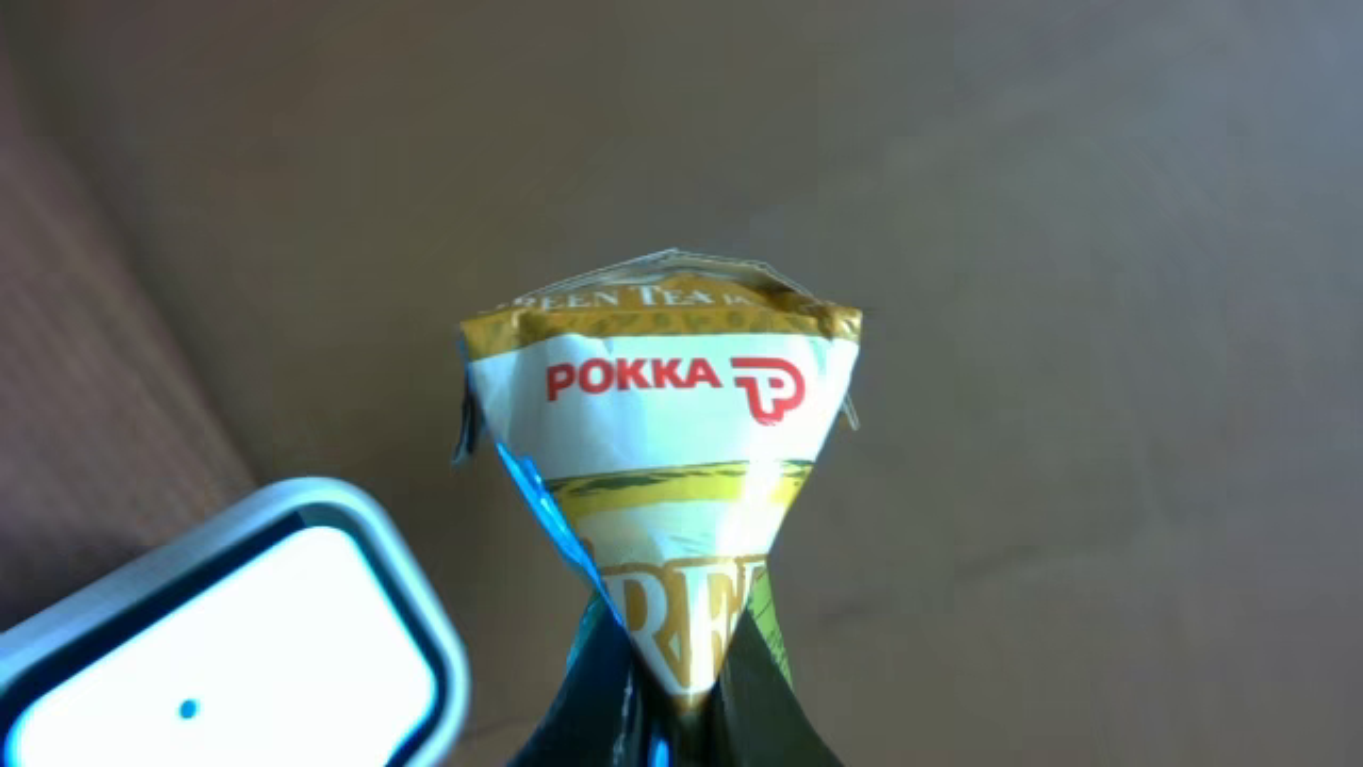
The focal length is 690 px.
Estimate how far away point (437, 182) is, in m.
0.248
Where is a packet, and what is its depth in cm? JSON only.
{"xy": [661, 371], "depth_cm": 8.9}
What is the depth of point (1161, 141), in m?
0.205
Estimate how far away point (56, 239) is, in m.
0.229
